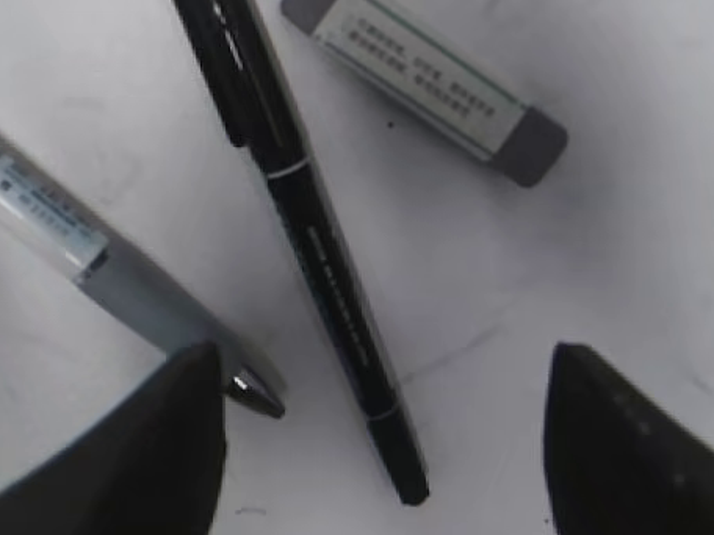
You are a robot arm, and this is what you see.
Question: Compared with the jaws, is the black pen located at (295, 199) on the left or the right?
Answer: left

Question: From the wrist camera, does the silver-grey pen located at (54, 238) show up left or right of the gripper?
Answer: left

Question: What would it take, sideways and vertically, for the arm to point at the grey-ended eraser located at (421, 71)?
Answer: right 0.9 centimeters, up 4.0 centimeters

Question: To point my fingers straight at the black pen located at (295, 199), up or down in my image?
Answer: up

